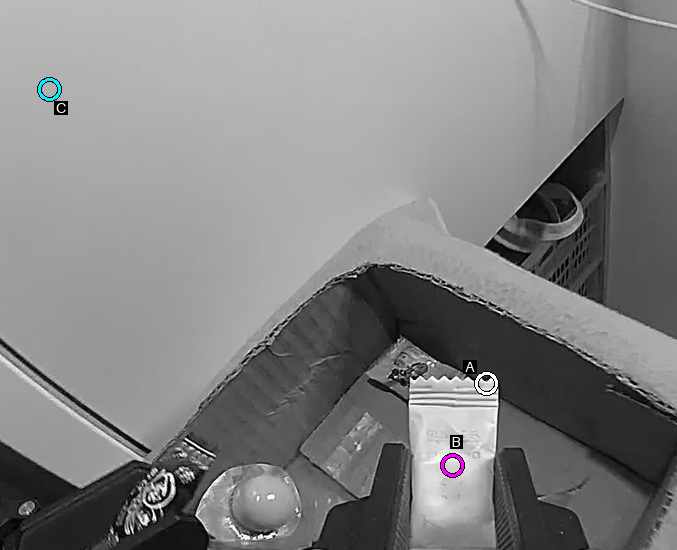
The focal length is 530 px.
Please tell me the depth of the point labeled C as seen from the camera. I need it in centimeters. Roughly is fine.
The depth of the point labeled C is 20 centimetres.
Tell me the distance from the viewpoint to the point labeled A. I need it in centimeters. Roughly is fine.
The distance from the camera to the point labeled A is 13 centimetres.
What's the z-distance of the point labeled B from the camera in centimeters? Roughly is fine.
From the viewpoint of this photo, the point labeled B is 12 centimetres away.
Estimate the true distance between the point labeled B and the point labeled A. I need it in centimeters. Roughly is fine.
The distance of the point labeled B from the point labeled A is about 2 centimetres.
